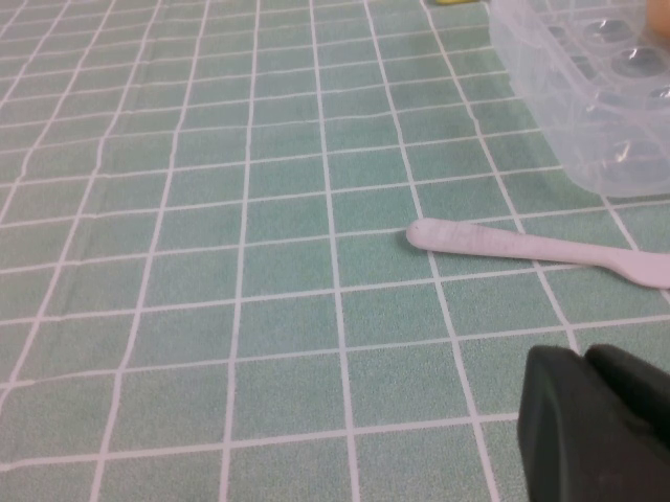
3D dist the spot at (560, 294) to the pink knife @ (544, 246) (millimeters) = 31
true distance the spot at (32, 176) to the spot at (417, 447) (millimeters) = 321
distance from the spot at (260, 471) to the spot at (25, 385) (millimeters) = 124
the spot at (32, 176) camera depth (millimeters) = 426
